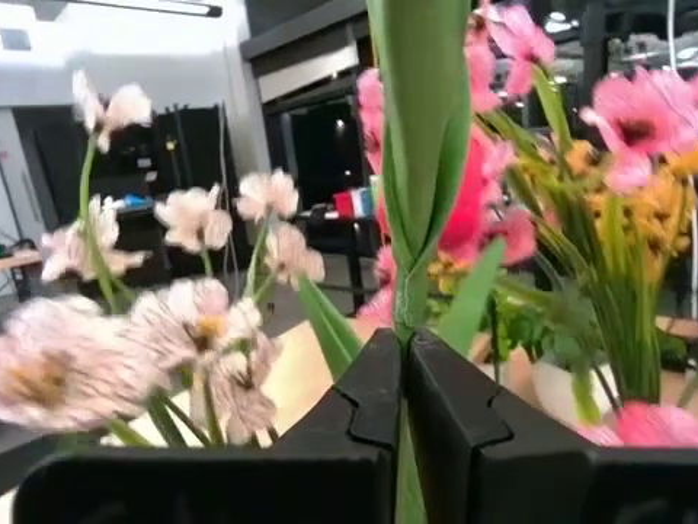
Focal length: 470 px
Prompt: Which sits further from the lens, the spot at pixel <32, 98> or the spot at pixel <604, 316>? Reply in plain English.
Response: My answer is the spot at pixel <32, 98>.

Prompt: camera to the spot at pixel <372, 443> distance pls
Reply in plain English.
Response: That's 0.06 m.

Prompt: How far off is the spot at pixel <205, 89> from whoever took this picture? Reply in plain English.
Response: About 3.92 m from the camera.

